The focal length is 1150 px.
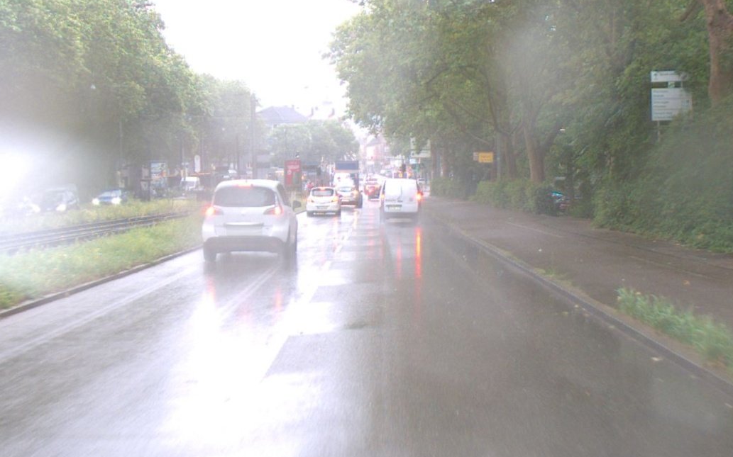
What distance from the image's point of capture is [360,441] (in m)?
6.87

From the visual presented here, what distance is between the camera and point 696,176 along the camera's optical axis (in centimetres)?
2686

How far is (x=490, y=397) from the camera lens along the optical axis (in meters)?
8.34

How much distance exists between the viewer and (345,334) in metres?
12.0

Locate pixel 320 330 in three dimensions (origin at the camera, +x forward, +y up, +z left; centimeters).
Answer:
(1202, -101, 48)

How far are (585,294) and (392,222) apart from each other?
31.9m

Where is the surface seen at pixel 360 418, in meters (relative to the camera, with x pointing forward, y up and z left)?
(7.66, -1.20, 0.04)

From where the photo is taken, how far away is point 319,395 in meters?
8.48

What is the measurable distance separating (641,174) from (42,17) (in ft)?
127

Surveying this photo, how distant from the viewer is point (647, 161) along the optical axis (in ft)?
98.7

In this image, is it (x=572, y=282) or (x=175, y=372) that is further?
(x=572, y=282)

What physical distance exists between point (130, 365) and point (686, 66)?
20.4m

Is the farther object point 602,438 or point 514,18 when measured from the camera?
point 514,18

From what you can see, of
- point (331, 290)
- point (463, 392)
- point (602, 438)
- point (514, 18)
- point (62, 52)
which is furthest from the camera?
point (62, 52)

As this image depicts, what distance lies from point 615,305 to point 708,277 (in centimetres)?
354

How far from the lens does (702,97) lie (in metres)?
26.6

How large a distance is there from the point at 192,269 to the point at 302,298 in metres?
6.34

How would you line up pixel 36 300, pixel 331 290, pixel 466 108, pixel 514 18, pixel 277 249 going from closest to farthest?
pixel 36 300 → pixel 331 290 → pixel 277 249 → pixel 514 18 → pixel 466 108

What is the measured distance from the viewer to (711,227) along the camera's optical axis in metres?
24.1

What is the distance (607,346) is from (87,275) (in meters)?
9.75

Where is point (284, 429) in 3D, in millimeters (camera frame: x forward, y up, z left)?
(7184, -1183, 506)

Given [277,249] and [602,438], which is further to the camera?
[277,249]

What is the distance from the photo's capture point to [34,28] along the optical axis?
5991 cm
